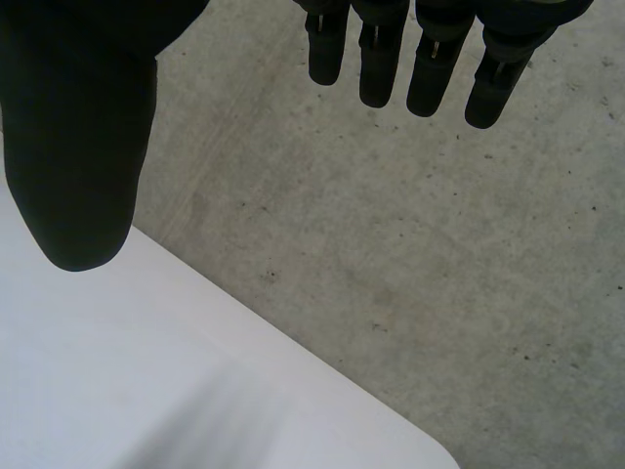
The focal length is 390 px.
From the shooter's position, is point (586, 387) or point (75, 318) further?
point (586, 387)

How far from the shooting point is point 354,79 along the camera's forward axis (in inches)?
25.07

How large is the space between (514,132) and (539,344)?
348mm

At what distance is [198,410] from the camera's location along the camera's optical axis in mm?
395

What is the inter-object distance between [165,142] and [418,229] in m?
0.475

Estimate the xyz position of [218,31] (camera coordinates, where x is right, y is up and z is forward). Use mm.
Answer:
(-158, 347, 665)

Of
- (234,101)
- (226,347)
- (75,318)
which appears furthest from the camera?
(234,101)

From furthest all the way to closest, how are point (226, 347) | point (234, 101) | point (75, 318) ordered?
1. point (234, 101)
2. point (226, 347)
3. point (75, 318)

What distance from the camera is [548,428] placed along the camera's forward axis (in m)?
0.637

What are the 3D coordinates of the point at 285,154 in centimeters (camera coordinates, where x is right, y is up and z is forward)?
(-4.1, 13.2, 66.6)

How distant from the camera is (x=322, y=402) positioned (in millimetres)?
555

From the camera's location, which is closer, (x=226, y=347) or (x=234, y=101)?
(x=226, y=347)

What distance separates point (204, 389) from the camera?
429 mm

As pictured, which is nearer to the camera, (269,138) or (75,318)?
(75,318)

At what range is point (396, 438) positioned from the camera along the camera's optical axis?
588mm

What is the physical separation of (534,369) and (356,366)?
0.293 m

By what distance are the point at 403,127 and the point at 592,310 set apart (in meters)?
0.421

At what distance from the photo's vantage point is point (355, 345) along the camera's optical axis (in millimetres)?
676

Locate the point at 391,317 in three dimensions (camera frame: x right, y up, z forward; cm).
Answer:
(14.1, -14.8, 66.3)

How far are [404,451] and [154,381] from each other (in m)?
0.386

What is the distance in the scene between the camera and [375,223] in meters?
0.652

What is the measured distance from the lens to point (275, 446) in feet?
1.366

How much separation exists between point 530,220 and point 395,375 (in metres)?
0.343
